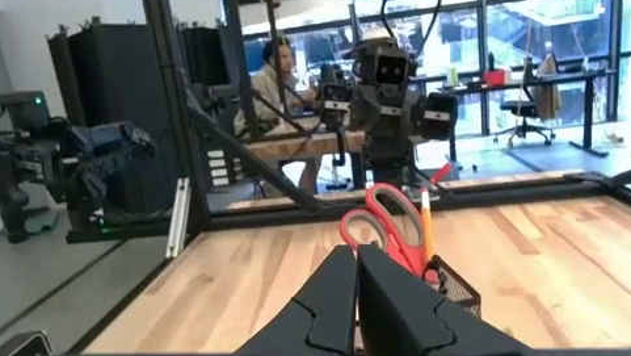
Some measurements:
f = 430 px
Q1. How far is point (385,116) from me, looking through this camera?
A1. about 58.2 cm

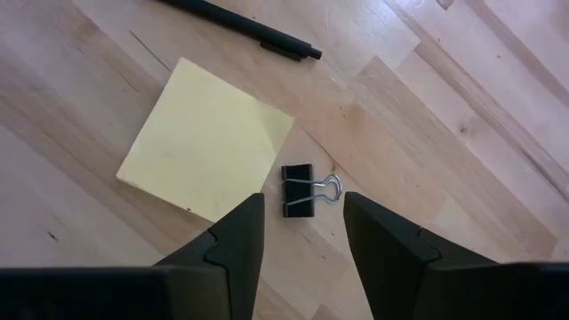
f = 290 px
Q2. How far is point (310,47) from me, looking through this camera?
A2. about 20.1 cm

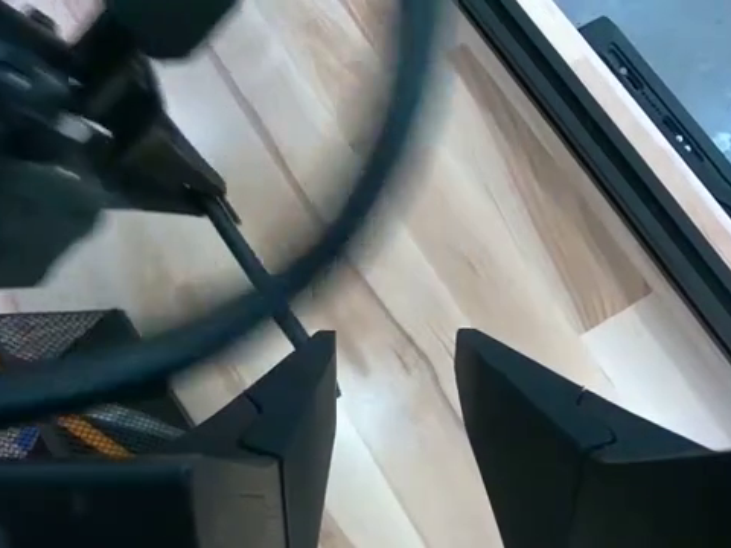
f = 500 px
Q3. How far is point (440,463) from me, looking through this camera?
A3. about 27.5 cm

